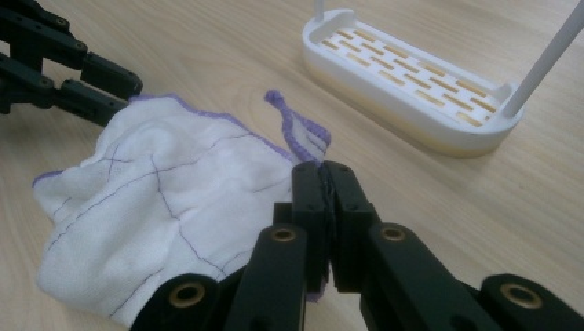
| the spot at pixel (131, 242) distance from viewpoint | 12.7 centimetres |
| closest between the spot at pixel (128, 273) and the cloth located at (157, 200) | the spot at pixel (128, 273) |
